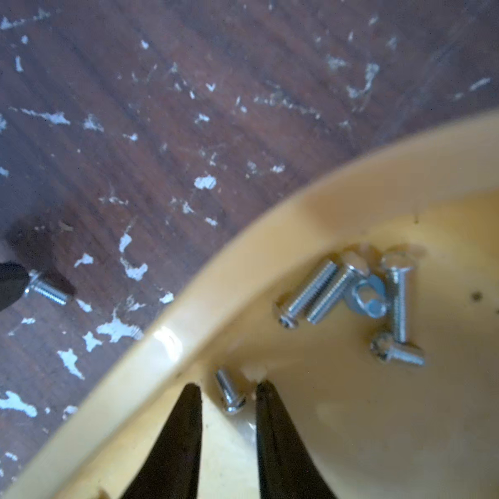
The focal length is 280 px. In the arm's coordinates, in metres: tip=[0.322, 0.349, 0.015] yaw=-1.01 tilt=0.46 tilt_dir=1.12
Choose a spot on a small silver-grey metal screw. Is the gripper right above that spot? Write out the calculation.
Small silver-grey metal screw: at (295, 305)
Spot straight below the gripper: (228, 397)
Offset right in the picture ≈ 0.021 m
Offset up in the picture ≈ 0.034 m
Picture right, in the arm's axes = (cos(yaw), sin(yaw)) = (cos(-1.01), sin(-1.01)) = (0.532, -0.847)
Picture up, in the arm's axes = (-sin(yaw), cos(yaw)) = (0.847, 0.532)
Move = offset right × picture right + offset up × picture up = 0.021 × (0.532, -0.847) + 0.034 × (0.847, 0.532) = (0.040, 0.000) m
Goal = tip + move = (0.322, 0.349) + (0.040, 0.000) = (0.362, 0.349) m
Length of the move = √(0.040² + 0.000²) = 0.040 m
Lined up (within 0.02 m)? 0.040 ≥ 0.02, so no
